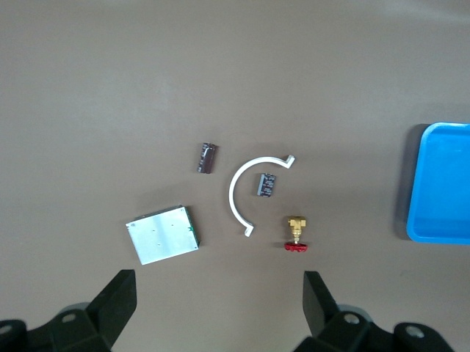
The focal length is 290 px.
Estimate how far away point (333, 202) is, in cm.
63.8
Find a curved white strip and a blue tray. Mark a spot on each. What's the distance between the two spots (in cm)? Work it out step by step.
Curved white strip: pixel (286, 164), depth ≈ 59.7 cm
Blue tray: pixel (439, 207), depth ≈ 64.4 cm
Gap across the image ≈ 37.0 cm
Depth gap = 64.4 - 59.7 = 4.7 cm
Total distance = √(gap across the image² + depth gap²) = √(37.0² + 4.7²) = 37.3 cm
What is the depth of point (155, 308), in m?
0.67
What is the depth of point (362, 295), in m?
0.68
